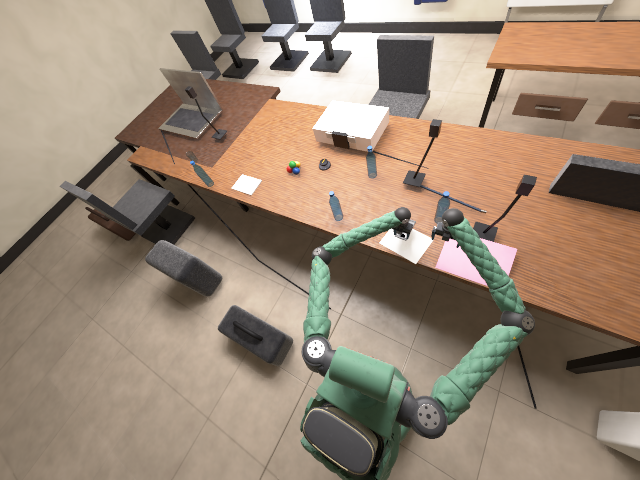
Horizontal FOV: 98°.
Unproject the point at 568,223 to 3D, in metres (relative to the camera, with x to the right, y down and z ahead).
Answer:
(1.394, -0.093, 1.547)

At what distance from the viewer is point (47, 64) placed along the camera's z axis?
3.44m

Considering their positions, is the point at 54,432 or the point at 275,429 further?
the point at 54,432

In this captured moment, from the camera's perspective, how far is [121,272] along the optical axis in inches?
124.76

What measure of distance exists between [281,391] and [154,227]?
2.39 metres

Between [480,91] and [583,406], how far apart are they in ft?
10.47

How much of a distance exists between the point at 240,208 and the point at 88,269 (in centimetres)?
199.1

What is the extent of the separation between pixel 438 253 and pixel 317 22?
396.9cm

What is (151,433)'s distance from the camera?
87.99 inches

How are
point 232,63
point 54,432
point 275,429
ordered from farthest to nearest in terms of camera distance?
1. point 232,63
2. point 54,432
3. point 275,429

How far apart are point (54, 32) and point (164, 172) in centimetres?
271.5

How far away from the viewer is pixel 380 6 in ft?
13.53

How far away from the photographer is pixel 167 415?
2275 mm

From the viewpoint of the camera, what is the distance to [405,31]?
13.789ft

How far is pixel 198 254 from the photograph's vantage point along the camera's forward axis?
3.04m

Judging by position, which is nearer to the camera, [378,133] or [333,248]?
[333,248]

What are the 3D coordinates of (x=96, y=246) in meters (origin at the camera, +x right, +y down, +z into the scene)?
(-2.822, 0.082, 3.484)

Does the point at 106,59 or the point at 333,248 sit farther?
the point at 106,59

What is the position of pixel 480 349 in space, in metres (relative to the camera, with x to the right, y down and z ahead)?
(0.634, 0.433, 1.090)

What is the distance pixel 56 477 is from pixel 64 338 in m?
1.24

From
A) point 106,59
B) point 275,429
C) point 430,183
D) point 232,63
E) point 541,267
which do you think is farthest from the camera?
point 232,63

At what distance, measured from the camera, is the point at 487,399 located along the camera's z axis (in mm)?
1845

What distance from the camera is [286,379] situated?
2.20 metres
